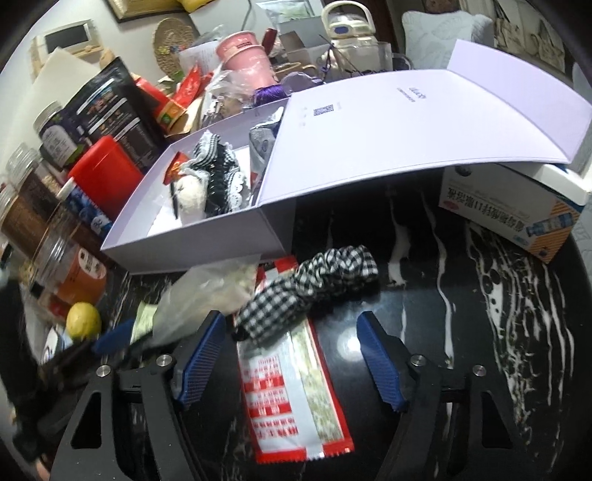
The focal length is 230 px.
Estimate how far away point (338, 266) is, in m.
0.12
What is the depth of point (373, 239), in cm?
16.4
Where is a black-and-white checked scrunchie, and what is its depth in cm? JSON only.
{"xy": [307, 289], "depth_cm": 12.4}
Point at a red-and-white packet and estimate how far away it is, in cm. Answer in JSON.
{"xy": [292, 392], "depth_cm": 11.2}
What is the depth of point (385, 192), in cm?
18.5
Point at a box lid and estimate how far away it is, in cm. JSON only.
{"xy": [407, 122], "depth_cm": 12.0}
